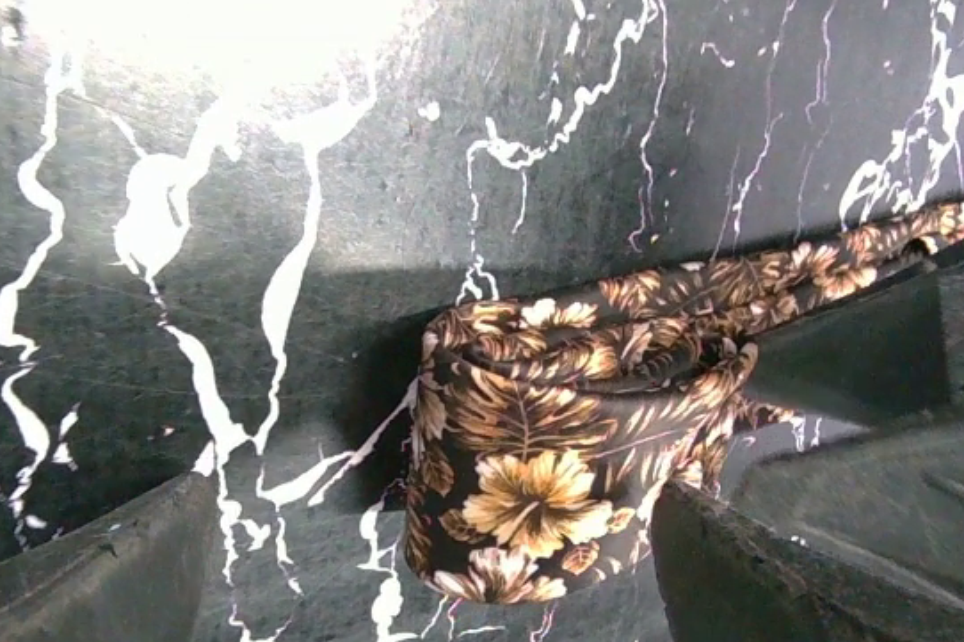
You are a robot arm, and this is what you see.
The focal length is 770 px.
Query: State whether the fabric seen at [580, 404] appears left or right of the gripper.
Result: Right.
Query: Looking down the gripper's axis, how far ahead of the tips is the fabric in centimetres?
Result: About 1.1 centimetres.
